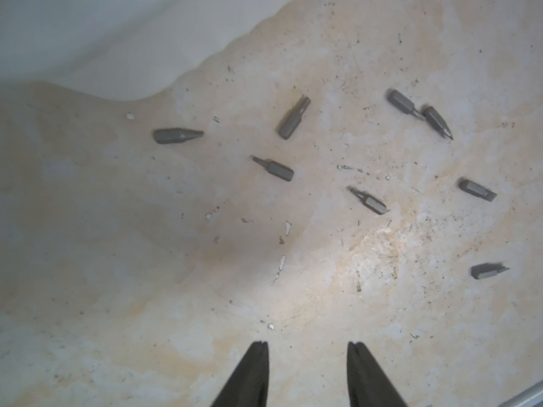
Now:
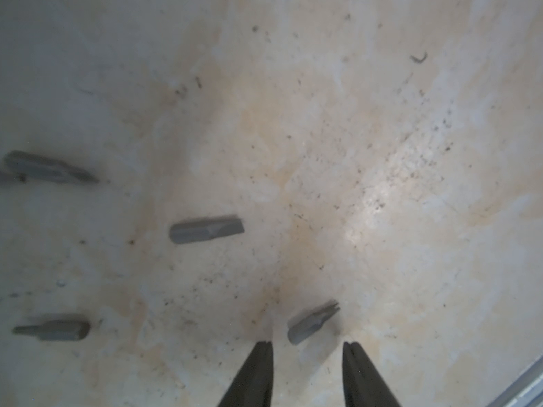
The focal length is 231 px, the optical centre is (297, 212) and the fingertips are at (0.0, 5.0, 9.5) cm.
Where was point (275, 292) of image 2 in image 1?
[479, 243]
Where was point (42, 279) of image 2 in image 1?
[380, 170]
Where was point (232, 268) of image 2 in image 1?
[469, 218]
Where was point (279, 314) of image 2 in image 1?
[473, 258]
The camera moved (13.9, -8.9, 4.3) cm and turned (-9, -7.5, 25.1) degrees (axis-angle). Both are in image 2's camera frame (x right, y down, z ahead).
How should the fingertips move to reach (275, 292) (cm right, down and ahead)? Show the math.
In image 1: (479, 243)
Lens distortion: small
Corrected for the turn = (479, 243) rotated by (9, 7.5, -25.1) degrees = (525, 110)
Disparity in x = 525 - 275 = 250 px
Pixels from centre = 525 - 297 = 228 px
Depth = (focal length * move right - pixels from centre * move ahead) / disparity = (231 * 13.9 - 228 * 4.3) / 250 = (3210.9 - 980.4) / 250 = 2230.5 / 250 = 8.9 cm
Right of the camera ~ -0.9 cm
Down from the camera ~ 2.9 cm
From the fingertips = (right, down, depth) - fingertips = (-0.9, 2.9, 8.9) - (0.0, 5.0, 9.5) = (-0.9, -2.1, -0.6) cm
Between the fingers? no
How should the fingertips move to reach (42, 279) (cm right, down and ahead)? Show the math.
In image 1: (380, 170)
Lens distortion: small
Corrected for the turn = (380, 170) rotated by (9, 7.5, -25.1) degrees = (383, 86)
Disparity in x = 383 - 42 = 341 px
Pixels from centre = 383 - 297 = 86 px
Depth = (focal length * move right - pixels from centre * move ahead) / disparity = (231 * 13.9 - 86 * 4.3) / 341 = (3210.9 - 369.8) / 341 = 2841.1 / 341 = 8.3 cm
Right of the camera ~ -9.2 cm
Down from the camera ~ 2.2 cm
From the fingertips = (right, down, depth) - fingertips = (-9.2, 2.2, 8.3) - (0.0, 5.0, 9.5) = (-9.2, -2.8, -1.2) cm
Between the fingers? no
